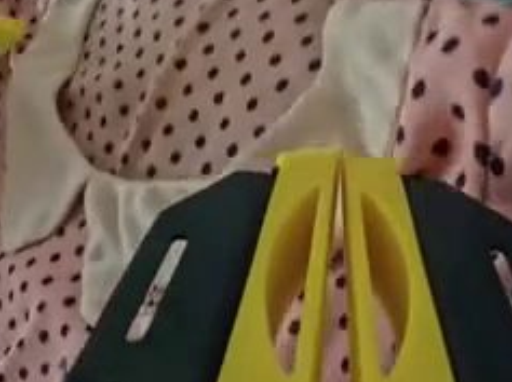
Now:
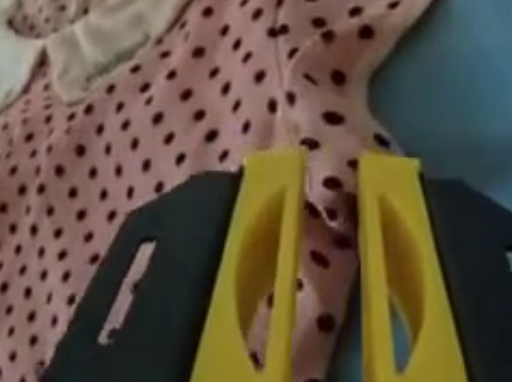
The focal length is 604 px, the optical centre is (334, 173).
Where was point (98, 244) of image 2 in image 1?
out of view
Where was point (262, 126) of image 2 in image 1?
out of view
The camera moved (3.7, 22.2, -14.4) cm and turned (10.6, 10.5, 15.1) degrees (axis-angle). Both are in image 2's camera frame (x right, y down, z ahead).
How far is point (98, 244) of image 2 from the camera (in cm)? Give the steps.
Same point in image 1: out of view, so can't triangulate
Depth by eye ≈ 33.9 cm
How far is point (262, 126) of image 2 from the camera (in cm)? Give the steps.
Same point in image 1: out of view, so can't triangulate
Depth by eye ≈ 28.8 cm
